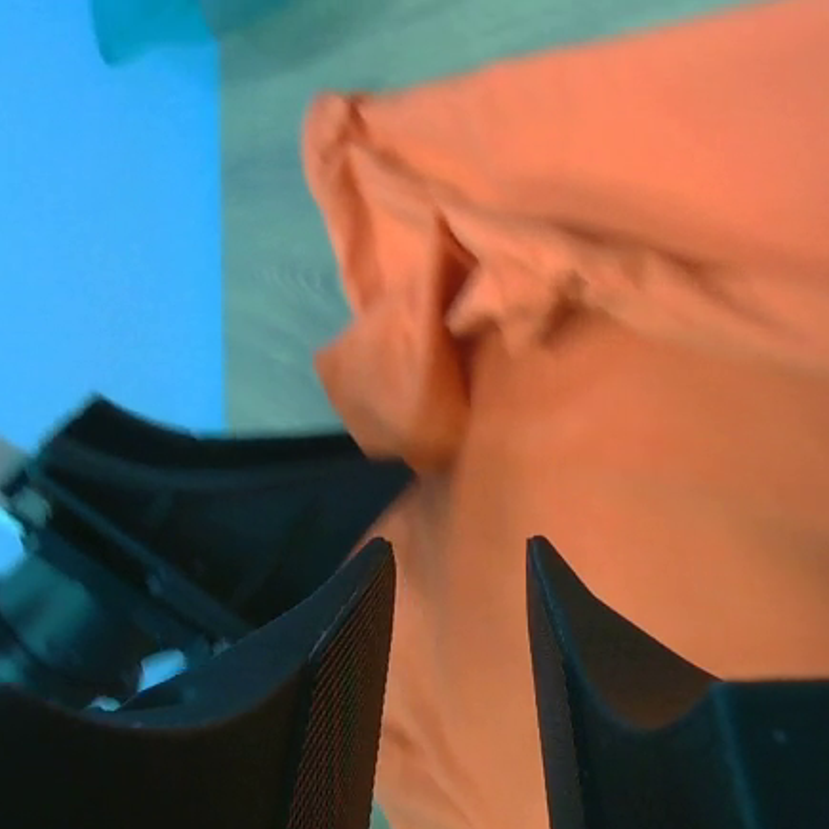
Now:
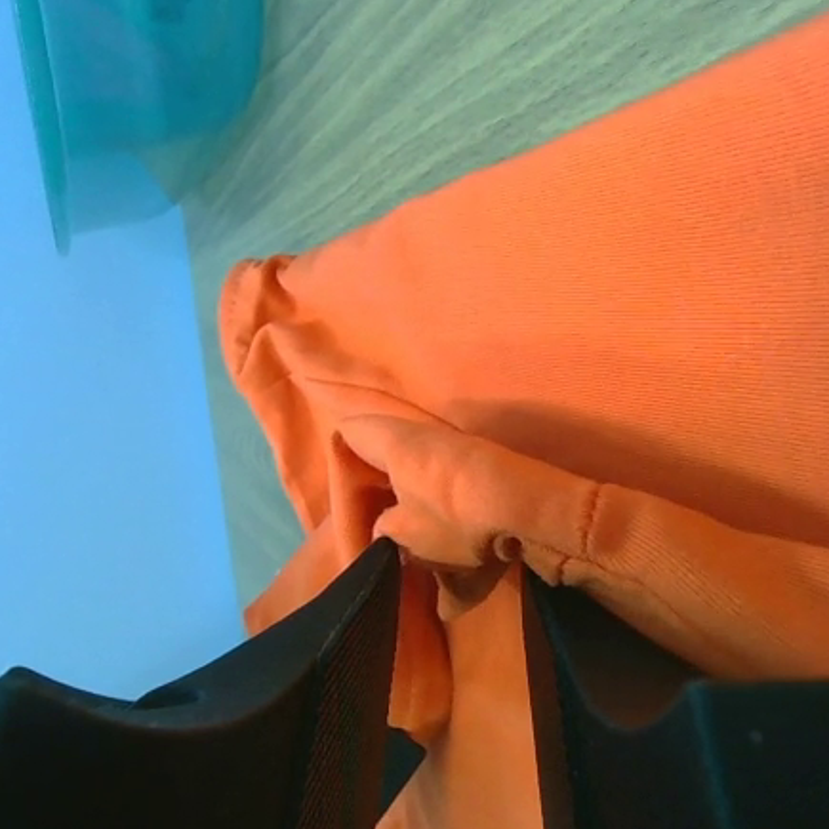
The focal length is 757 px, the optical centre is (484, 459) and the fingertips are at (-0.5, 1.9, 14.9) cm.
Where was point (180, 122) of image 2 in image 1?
out of view
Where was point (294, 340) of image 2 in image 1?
[373, 160]
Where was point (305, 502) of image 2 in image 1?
[359, 290]
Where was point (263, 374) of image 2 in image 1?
[342, 183]
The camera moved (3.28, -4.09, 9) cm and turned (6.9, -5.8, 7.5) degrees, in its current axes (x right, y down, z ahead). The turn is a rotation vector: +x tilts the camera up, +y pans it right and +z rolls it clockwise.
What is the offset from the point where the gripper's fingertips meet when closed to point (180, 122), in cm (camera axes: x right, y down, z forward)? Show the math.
Same point in image 1: out of view, so can't triangulate
Estimated depth ≈ 27.4 cm
Right of the camera ≈ -11.2 cm
Down from the camera ≈ -12.3 cm
From the fingertips = (right, down, depth) - fingertips = (-11.2, -12.3, 27.4) - (-0.5, 1.9, 14.9) = (-10.7, -14.2, 12.5) cm
Between the fingers? no
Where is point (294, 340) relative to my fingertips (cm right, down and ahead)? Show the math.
Same point in image 1: (373, 160)
Lens distortion: small
Without the rotation = (373, 160) rotated by (-6.9, 5.8, -7.5) degrees = (423, 275)
Disparity in x = 423 - 294 = 129 px
Pixels from centre = 423 - 484 = -61 px
Depth = (focal length × move right - pixels from centre × move ahead) / disparity = (757 × 3.28 - (-61) × 9) / 129 = (2482.96 - (-549)) / 129 = 3031.96 / 129 = 23.5 cm
Right of the camera = (x - centre x) × depth / focal length = (294 - 484) × 23.5 / 757 = -5.9 cm
Down from the camera = (y - centre y) × depth / focal length = (340 - 459) × 23.5 / 757 = -3.7 cm
From the fingertips = (right, down, depth) - fingertips = (-5.9, -3.7, 23.5) - (-0.5, 1.9, 14.9) = (-5.4, -5.6, 8.6) cm
Between the fingers? no
